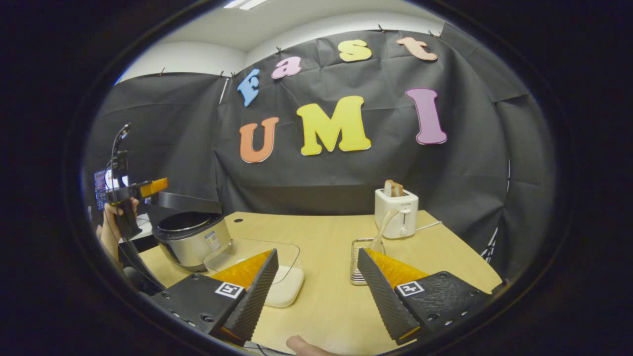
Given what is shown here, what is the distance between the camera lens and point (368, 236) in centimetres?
55.2

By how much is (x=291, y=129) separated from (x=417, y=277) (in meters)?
0.899

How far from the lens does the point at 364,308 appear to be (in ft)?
0.734

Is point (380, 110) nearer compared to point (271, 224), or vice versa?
point (380, 110)

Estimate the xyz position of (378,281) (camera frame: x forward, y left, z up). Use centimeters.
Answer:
(8.8, -4.3, -6.7)

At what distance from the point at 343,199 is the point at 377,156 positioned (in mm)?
274

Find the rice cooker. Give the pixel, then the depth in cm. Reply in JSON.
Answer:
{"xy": [191, 239], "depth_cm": 31.4}

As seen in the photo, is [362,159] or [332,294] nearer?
[332,294]

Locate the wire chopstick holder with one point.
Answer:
(356, 274)

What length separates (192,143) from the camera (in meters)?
0.912

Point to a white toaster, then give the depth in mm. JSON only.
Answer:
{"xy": [386, 204], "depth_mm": 496}

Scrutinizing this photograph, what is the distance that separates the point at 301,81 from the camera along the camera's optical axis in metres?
0.756

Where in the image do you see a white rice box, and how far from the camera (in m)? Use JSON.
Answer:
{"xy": [284, 289], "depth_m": 0.274}

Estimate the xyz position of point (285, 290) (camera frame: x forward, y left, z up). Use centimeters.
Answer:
(27.0, 5.9, -22.3)

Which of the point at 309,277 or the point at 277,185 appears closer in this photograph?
the point at 309,277

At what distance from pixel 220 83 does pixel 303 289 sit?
69.96 inches

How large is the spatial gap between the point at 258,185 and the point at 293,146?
338 millimetres

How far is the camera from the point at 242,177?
0.980 meters

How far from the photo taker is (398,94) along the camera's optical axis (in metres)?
0.556

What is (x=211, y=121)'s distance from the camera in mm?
1006

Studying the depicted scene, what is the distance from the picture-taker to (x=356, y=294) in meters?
0.271
